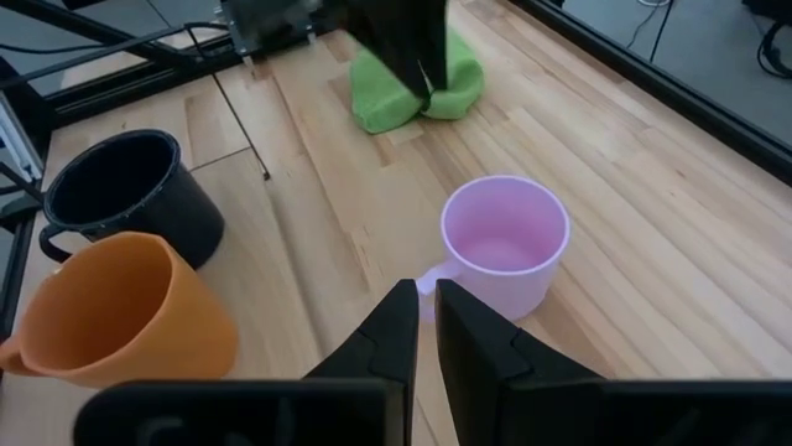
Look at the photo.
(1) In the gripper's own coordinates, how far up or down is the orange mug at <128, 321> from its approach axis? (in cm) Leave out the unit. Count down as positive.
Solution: 10.5
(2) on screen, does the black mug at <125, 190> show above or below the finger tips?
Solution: above
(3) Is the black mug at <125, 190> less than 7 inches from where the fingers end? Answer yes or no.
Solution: no
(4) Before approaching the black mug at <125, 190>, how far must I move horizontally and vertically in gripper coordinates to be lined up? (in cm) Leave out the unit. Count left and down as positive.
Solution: [24.5, 3.8]
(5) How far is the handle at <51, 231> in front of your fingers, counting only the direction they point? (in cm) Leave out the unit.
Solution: 18.1
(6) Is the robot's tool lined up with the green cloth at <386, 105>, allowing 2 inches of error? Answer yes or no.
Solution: yes
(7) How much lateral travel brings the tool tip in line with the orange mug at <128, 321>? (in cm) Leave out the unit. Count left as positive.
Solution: 19.7
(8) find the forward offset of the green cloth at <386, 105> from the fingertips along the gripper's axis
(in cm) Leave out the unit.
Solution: 40.6
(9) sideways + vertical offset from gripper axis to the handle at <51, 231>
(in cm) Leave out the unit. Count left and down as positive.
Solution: [26.7, 5.3]
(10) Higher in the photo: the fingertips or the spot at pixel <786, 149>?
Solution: the spot at pixel <786, 149>
